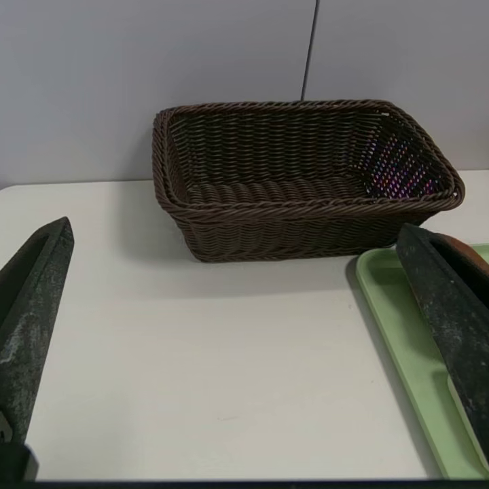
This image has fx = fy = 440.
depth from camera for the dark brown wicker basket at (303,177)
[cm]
58.0cm
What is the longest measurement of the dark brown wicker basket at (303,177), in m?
0.300m
